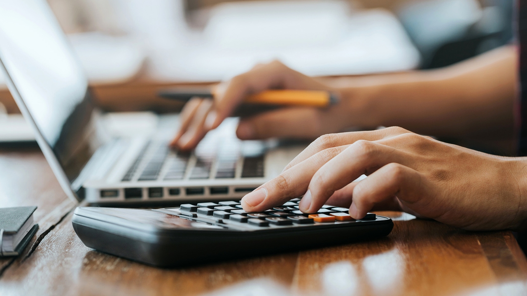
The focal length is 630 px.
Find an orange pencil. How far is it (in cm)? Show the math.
Position in the image: (263, 96)
Edge pixels: (159, 93), (338, 99)
Size in pixels = √((338 - 159)² + (99 - 93)²) = 179 px
Physical size ≈ 14.5 cm
Depth = focal length × physical size / size in pixels = 630 × 14.5 / 179 = 51.0 cm
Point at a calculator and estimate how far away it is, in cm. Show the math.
Position in the image: (220, 230)
Edge pixels: (77, 235), (391, 227)
Size in pixels = √((391 - 77)² + (235 - 227)²) = 314 px
Physical size ≈ 15.5 cm
Depth = focal length × physical size / size in pixels = 630 × 15.5 / 314 = 31.1 cm
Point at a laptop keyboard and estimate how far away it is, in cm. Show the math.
Position in the image: (199, 160)
Edge pixels: (130, 166), (264, 155)
Size in pixels = √((264 - 130)² + (166 - 155)²) = 134 px
Physical size ≈ 9.4 cm
Depth = focal length × physical size / size in pixels = 630 × 9.4 / 134 = 44.2 cm
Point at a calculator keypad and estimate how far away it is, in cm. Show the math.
Position in the image: (266, 217)
Edge pixels: (165, 209), (375, 217)
Size in pixels = √((375 - 165)² + (217 - 209)²) = 210 px
Physical size ≈ 10.9 cm
Depth = focal length × physical size / size in pixels = 630 × 10.9 / 210 = 32.7 cm
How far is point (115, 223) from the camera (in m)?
0.31
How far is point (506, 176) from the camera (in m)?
0.34
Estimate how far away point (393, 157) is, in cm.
33.0
